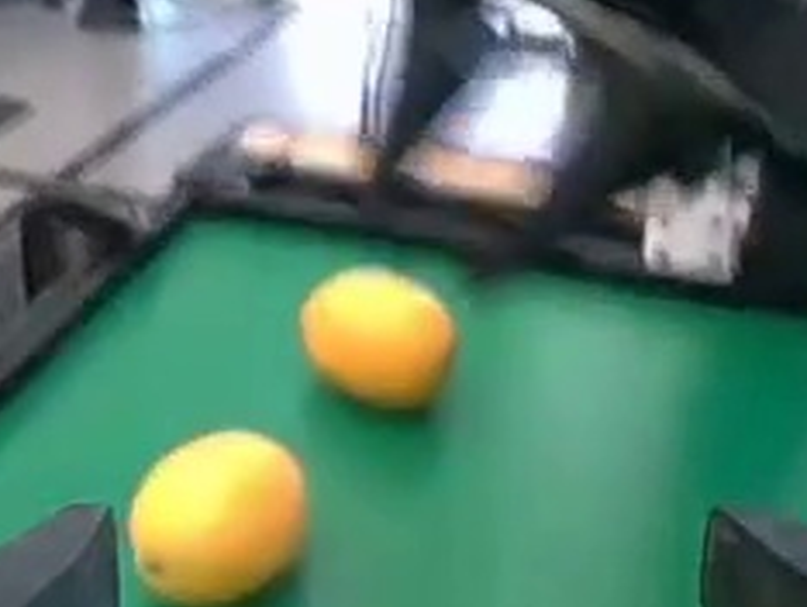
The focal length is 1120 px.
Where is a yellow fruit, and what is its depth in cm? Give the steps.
Pixel: (222, 501)
Edge pixels: (218, 432), (218, 605)
Apparent span = 605 - 432 = 173 px
True span ≈ 6.4 cm
Depth = focal length * true span / apparent span = 1120 * 6.4 / 173 = 41.4 cm
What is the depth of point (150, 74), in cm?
357.5
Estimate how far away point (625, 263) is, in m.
0.65
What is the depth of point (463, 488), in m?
0.49
